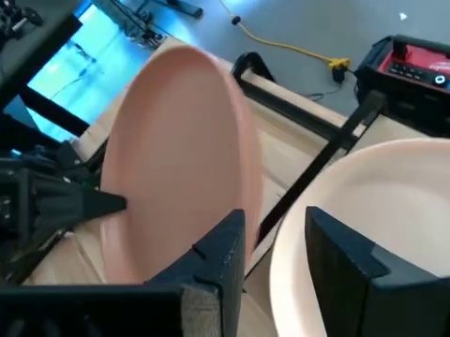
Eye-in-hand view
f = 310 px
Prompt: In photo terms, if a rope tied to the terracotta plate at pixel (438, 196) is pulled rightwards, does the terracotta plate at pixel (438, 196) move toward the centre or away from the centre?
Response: away from the centre

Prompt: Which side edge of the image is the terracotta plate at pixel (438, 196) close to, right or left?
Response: right

